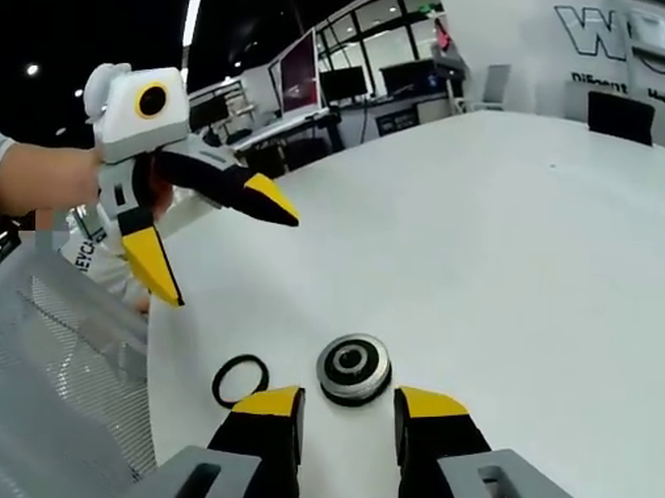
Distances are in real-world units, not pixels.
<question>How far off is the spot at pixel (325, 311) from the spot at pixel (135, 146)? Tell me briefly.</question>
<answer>19.4 centimeters</answer>
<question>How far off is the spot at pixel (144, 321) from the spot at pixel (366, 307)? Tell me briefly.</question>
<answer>26.7 centimeters</answer>
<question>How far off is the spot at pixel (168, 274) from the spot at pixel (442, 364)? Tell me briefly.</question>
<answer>16.3 centimeters</answer>
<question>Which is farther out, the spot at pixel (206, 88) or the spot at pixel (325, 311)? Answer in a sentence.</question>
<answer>That's the spot at pixel (206, 88).</answer>
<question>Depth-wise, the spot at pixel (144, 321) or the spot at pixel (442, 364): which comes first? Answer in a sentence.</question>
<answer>The spot at pixel (442, 364) is closest.</answer>
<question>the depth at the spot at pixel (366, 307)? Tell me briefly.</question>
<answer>20.4 centimeters.</answer>
